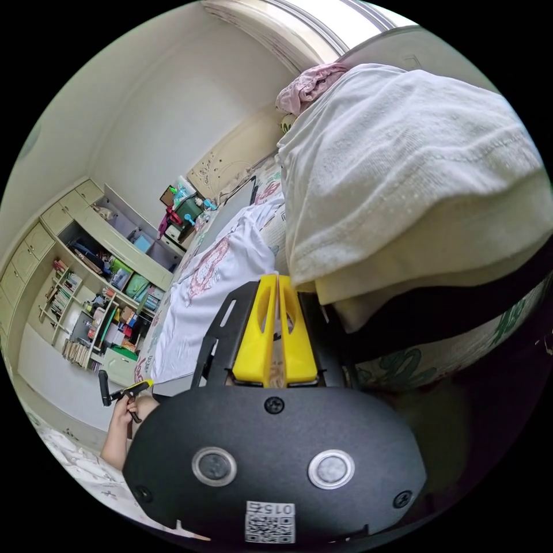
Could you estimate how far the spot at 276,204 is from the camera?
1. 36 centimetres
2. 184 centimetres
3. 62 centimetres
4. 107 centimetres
4. 107 centimetres

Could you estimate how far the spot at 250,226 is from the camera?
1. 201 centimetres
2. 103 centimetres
2. 103 centimetres

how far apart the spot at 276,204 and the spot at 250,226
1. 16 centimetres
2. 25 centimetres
2. 25 centimetres

